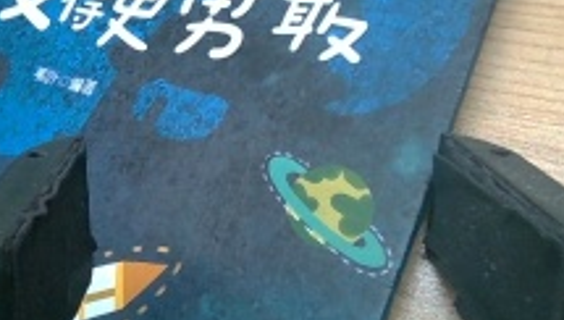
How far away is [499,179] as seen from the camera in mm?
80

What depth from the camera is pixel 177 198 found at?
10.6cm

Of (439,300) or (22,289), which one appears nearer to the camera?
(22,289)

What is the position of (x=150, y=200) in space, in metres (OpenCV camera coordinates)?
(-0.025, 0.008, 0.108)

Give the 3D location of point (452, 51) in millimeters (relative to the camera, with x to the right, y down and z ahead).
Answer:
(30, -19, 104)

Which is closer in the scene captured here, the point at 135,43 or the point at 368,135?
the point at 368,135

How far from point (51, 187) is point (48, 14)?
10.1 centimetres

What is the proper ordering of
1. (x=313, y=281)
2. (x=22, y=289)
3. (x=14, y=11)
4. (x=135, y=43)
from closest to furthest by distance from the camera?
(x=22, y=289), (x=313, y=281), (x=135, y=43), (x=14, y=11)

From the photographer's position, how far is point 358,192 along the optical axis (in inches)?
3.78

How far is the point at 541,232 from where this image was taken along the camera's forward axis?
2.75 inches

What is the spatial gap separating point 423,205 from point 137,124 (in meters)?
0.06

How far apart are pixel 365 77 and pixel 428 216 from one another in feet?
0.09

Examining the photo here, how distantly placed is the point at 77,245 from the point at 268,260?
0.102 feet

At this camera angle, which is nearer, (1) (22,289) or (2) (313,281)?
(1) (22,289)

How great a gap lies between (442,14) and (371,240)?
44 mm

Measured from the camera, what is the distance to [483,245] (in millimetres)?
81

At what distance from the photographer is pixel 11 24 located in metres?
0.16

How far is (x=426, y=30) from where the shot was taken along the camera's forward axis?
106 mm

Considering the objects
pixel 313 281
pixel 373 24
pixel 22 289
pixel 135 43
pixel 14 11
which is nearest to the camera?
pixel 22 289

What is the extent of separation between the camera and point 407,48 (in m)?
0.11

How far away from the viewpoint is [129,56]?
13.9 centimetres

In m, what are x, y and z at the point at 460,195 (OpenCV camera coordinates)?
(0.025, 0.005, 0.086)
